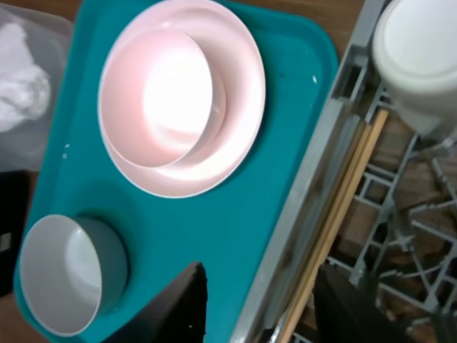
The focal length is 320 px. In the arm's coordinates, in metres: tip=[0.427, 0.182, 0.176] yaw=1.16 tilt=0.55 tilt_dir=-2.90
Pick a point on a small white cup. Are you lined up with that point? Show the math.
Small white cup: pixel (73, 264)
Where the gripper would land: (330, 211)
Gap right in the picture: about -0.291 m
Gap up in the picture: about -0.084 m
Picture right, in the arm's axes = (cos(yaw), sin(yaw)) = (cos(1.16), sin(1.16)) = (0.399, 0.917)
Picture up, in the arm's axes = (-sin(yaw), cos(yaw)) = (-0.917, 0.399)
Move = gap right * picture right + gap up * picture up = -0.291 * (0.399, 0.917) + (-0.084) * (-0.917, 0.399) = (-0.039, -0.300) m
Target = tip + move = (0.427, 0.182) + (-0.039, -0.300) = (0.388, -0.118) m
Distance to move = sqrt((-0.039)^2 + (-0.300)^2) = 0.303 m
Lined up (within 0.02 m)? 0.303 >= 0.02, so no
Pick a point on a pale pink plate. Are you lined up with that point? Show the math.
Pale pink plate: pixel (194, 15)
Where the gripper would land: (330, 211)
Gap right in the picture: about -0.128 m
Gap up in the picture: about 0.168 m
Picture right, in the arm's axes = (cos(yaw), sin(yaw)) = (cos(1.16), sin(1.16)) = (0.399, 0.917)
Picture up, in the arm's axes = (-sin(yaw), cos(yaw)) = (-0.917, 0.399)
Move = gap right * picture right + gap up * picture up = -0.128 * (0.399, 0.917) + 0.168 * (-0.917, 0.399) = (-0.205, -0.050) m
Target = tip + move = (0.427, 0.182) + (-0.205, -0.050) = (0.222, 0.132) m
Distance to move = sqrt((-0.205)^2 + (-0.050)^2) = 0.211 m
Lined up (within 0.02 m)? 0.211 >= 0.02, so no
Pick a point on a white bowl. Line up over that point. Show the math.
White bowl: pixel (160, 90)
Where the gripper would land: (330, 211)
Gap right in the picture: about -0.172 m
Gap up in the picture: about 0.105 m
Picture right, in the arm's axes = (cos(yaw), sin(yaw)) = (cos(1.16), sin(1.16)) = (0.399, 0.917)
Picture up, in the arm's axes = (-sin(yaw), cos(yaw)) = (-0.917, 0.399)
Move = gap right * picture right + gap up * picture up = -0.172 * (0.399, 0.917) + 0.105 * (-0.917, 0.399) = (-0.165, -0.116) m
Target = tip + move = (0.427, 0.182) + (-0.165, -0.116) = (0.262, 0.066) m
Distance to move = sqrt((-0.165)^2 + (-0.116)^2) = 0.202 m
Lined up before moving (within 0.02 m)? 0.202 >= 0.02, so no
